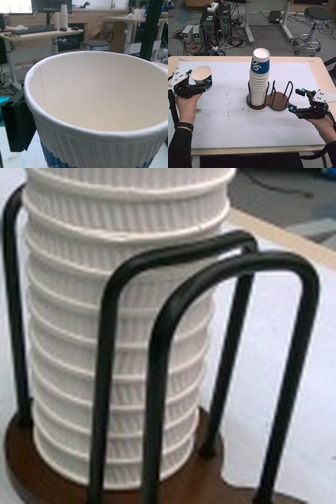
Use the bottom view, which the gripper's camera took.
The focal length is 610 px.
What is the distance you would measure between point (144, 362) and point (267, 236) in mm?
368

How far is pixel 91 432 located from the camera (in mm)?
249

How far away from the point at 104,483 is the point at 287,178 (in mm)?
2871

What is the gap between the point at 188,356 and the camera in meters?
0.25

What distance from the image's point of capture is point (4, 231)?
0.25 metres

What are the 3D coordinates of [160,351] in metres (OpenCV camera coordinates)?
(-0.002, 0.005, 0.177)

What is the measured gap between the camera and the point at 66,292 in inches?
8.75

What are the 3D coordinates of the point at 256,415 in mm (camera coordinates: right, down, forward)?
(48, 45, 341)

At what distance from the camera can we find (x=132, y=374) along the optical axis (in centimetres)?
23.5

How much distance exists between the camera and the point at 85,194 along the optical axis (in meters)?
0.20

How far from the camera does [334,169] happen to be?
3.02 m

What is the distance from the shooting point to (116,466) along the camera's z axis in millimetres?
258

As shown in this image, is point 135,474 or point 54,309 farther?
point 135,474

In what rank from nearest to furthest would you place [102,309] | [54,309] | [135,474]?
[102,309]
[54,309]
[135,474]

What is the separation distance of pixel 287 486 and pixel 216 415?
0.175 ft

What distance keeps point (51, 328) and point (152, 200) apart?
6.7 centimetres

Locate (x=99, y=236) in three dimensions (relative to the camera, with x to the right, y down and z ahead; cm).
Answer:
(-2.3, -3.3, 20.3)

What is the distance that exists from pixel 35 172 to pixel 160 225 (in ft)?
0.15

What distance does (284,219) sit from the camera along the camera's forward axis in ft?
8.18

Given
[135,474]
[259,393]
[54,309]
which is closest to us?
[54,309]

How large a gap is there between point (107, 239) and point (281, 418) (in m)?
0.10

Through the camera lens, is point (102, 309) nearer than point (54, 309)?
Yes
